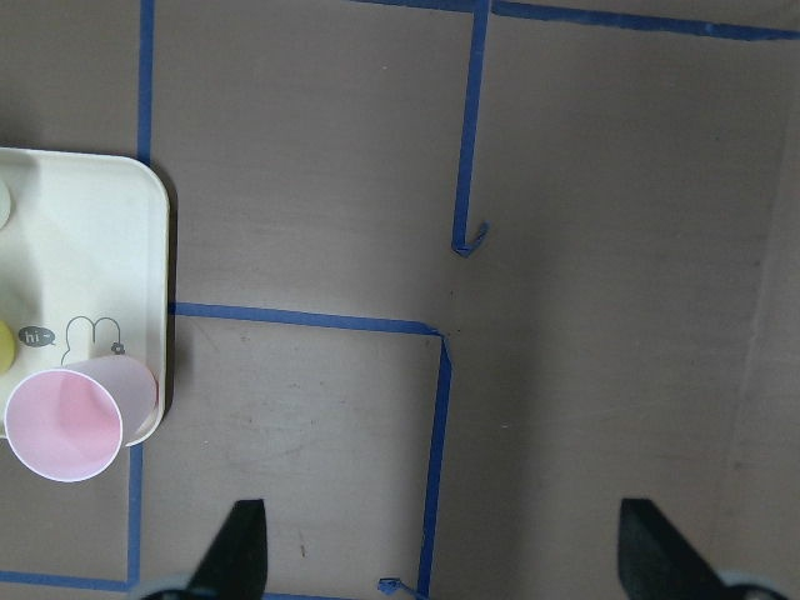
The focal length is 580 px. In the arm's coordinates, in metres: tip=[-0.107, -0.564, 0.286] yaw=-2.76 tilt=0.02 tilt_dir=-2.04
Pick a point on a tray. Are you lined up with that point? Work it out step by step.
Tray: pixel (84, 238)
Going straight down, the gripper lands at: (415, 339)
Gap right in the image ≈ -0.249 m
Gap up in the image ≈ 0.085 m
Image right, in the arm's axes = (cos(yaw), sin(yaw)) = (cos(-2.76), sin(-2.76)) = (-0.928, -0.372)
Image up, in the arm's axes = (-sin(yaw), cos(yaw)) = (0.372, -0.928)
Move = gap right * image right + gap up * image up = -0.249 * (-0.928, -0.372) + 0.085 * (0.372, -0.928) = (0.263, 0.014) m
Goal = tip + move = (-0.107, -0.564) + (0.263, 0.014) = (0.156, -0.550) m
Distance to move = sqrt(0.263^2 + 0.014^2) = 0.263 m
Lined up (within 0.02 m)? 0.263 >= 0.02, so no
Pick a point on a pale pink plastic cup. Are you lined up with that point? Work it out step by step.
Pale pink plastic cup: pixel (70, 415)
Going straight down, the gripper lands at: (415, 339)
Gap right in the image ≈ -0.259 m
Gap up in the image ≈ -0.046 m
Image right, in the arm's axes = (cos(yaw), sin(yaw)) = (cos(-2.76), sin(-2.76)) = (-0.928, -0.372)
Image up, in the arm's axes = (-sin(yaw), cos(yaw)) = (0.372, -0.928)
Move = gap right * image right + gap up * image up = -0.259 * (-0.928, -0.372) + (-0.046) * (0.372, -0.928) = (0.223, 0.139) m
Goal = tip + move = (-0.107, -0.564) + (0.223, 0.139) = (0.116, -0.425) m
Distance to move = sqrt(0.223^2 + 0.139^2) = 0.263 m
Lined up (within 0.02 m)? 0.263 >= 0.02, so no
